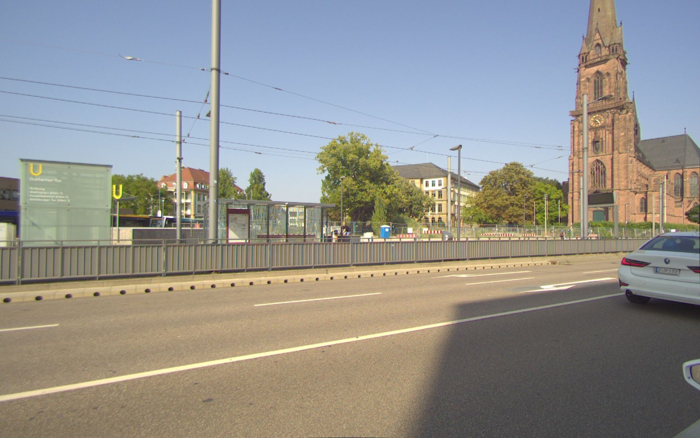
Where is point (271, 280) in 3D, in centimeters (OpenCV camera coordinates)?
(-231, 161, 1027)

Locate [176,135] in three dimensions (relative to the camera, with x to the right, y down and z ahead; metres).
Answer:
(-9.35, -4.41, 19.05)

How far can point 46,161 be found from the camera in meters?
16.6

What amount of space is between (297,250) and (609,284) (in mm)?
8056

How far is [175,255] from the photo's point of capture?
31.4ft

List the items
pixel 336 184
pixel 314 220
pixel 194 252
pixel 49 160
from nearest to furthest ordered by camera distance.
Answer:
pixel 194 252, pixel 49 160, pixel 314 220, pixel 336 184

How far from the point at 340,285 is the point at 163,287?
14.4 ft

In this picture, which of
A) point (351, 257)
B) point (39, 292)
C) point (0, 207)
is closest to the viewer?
point (39, 292)

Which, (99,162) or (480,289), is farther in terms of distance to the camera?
(99,162)

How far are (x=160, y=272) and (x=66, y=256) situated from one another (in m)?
2.01

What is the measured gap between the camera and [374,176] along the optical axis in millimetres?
76532

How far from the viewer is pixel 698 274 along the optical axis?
5.38m

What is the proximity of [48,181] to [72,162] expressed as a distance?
125cm

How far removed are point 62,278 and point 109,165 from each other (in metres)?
11.5

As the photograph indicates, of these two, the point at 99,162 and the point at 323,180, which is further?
the point at 323,180

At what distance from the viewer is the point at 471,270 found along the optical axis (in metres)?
13.2

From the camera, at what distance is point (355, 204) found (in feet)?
242

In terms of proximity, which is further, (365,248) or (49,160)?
(49,160)

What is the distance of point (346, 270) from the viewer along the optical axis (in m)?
11.8

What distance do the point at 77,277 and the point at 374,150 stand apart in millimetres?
67409

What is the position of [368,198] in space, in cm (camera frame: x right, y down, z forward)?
(342, -471, 7599)

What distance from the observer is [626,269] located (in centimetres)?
619

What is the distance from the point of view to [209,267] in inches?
392
